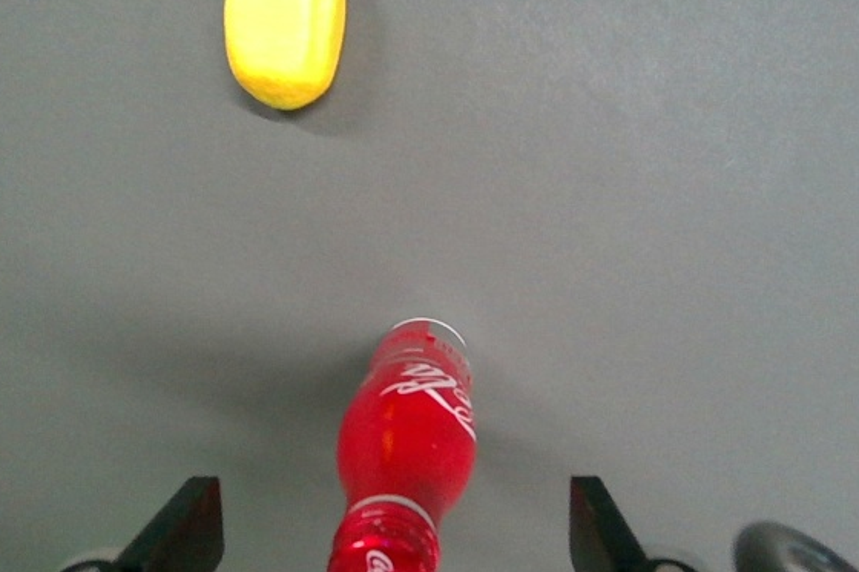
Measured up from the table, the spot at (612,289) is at 0.0 cm.
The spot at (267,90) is 2.9 cm above the table.
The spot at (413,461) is 15.1 cm above the table.
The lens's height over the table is 31.1 cm.
